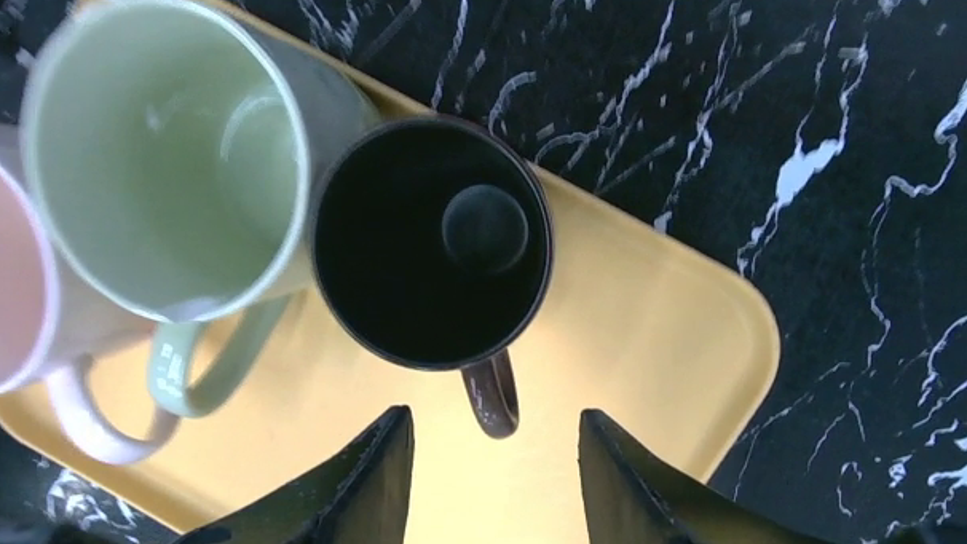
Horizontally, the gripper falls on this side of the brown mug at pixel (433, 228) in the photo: right
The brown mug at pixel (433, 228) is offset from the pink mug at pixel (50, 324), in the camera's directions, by 110 mm to the right, 37 mm up and 51 mm forward.
